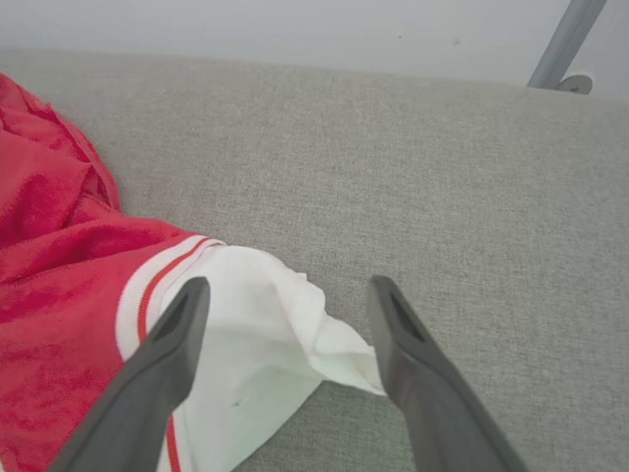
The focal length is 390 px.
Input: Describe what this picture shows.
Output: A gripper's two dark fingers are held over a crumpled red and white cloth on a grey fabric surface, with a pale wall behind.
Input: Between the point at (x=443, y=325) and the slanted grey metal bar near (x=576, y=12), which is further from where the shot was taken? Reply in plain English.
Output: The more distant is the slanted grey metal bar near (x=576, y=12).
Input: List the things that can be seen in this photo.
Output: Cloth, grey fabric surface, gripper fingers, pale wall, metal bar
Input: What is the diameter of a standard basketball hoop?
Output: A standard basketball hoop is about 46 cm (18 inches) in diameter.
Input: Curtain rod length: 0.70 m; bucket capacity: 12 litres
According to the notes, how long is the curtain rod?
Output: The curtain rod is 0.70 m long.
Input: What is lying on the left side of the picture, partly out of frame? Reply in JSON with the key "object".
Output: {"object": "red and white cloth"}
